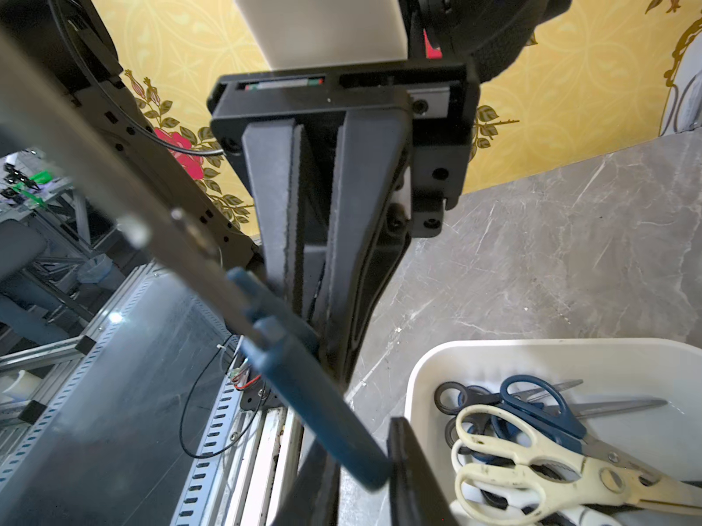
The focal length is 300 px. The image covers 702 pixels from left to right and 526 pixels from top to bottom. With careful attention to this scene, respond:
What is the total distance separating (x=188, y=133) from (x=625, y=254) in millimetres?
732

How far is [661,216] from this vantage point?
38.4 cm

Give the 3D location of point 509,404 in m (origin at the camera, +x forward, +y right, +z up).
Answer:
(0.269, 0.147, -0.122)

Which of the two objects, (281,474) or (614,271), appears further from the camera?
(614,271)

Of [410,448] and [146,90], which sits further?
[146,90]

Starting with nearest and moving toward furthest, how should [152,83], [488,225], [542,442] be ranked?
1. [542,442]
2. [488,225]
3. [152,83]

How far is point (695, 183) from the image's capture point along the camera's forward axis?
403 mm

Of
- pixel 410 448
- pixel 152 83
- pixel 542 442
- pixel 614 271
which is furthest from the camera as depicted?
pixel 152 83

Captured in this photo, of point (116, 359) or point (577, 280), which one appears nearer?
point (577, 280)

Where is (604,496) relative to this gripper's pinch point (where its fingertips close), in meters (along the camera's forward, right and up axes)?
(0.108, 0.176, -0.104)

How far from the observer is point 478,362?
0.939ft

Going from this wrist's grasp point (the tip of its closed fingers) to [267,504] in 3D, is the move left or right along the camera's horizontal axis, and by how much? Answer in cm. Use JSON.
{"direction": "left", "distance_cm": 9.0}

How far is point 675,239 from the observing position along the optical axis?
355mm

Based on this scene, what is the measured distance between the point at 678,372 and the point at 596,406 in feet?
0.21

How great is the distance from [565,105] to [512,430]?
49.5cm

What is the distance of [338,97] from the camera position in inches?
3.48

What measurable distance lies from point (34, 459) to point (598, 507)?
72.5cm

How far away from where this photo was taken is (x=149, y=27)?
0.48 meters

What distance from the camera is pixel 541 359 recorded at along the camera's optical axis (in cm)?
26.6

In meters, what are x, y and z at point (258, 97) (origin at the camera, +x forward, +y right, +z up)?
(0.096, -0.029, 0.049)

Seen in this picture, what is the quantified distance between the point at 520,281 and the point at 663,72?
0.39m

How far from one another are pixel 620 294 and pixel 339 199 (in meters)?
0.41

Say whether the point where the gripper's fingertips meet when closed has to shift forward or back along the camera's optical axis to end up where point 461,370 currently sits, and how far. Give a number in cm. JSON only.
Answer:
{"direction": "forward", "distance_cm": 20.3}

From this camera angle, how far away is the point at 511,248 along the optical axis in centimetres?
43.5

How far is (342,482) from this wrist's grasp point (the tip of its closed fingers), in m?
0.26

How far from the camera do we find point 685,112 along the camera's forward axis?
0.46 metres

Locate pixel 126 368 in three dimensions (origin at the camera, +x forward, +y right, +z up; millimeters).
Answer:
(550, -408, -180)
